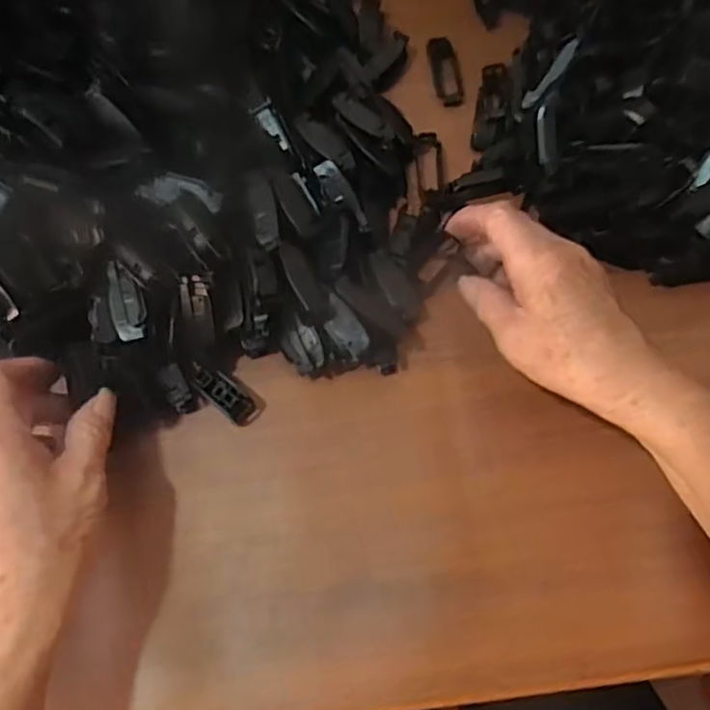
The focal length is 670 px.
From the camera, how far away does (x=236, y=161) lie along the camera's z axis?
0.386 metres

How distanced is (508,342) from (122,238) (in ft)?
0.709

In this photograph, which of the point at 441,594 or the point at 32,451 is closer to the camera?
the point at 32,451

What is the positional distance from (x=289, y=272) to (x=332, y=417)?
0.088 m

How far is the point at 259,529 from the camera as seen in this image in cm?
36.5

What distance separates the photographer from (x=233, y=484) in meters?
0.374

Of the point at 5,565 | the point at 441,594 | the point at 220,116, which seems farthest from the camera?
the point at 220,116

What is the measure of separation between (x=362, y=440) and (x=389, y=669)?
0.394 ft

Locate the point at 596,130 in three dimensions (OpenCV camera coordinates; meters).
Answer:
(0.149, -0.138, 0.415)

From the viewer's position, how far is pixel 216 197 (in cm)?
37.8

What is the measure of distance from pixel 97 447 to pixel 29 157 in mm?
163

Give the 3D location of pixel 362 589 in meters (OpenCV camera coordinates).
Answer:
(0.004, 0.123, 0.353)

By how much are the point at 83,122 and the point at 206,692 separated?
310 mm

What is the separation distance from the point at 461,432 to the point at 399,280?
0.097 m

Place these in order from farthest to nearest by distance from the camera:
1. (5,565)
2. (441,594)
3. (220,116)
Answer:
(220,116) > (441,594) > (5,565)

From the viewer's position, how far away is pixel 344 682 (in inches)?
13.32

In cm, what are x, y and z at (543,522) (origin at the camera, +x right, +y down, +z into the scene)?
(10.2, 9.1, 36.4)

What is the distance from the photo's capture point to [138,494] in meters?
0.370

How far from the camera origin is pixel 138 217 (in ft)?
1.226

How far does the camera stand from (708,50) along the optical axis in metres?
0.379

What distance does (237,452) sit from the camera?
38.1 centimetres

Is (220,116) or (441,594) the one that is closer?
(441,594)

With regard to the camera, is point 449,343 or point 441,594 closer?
point 441,594
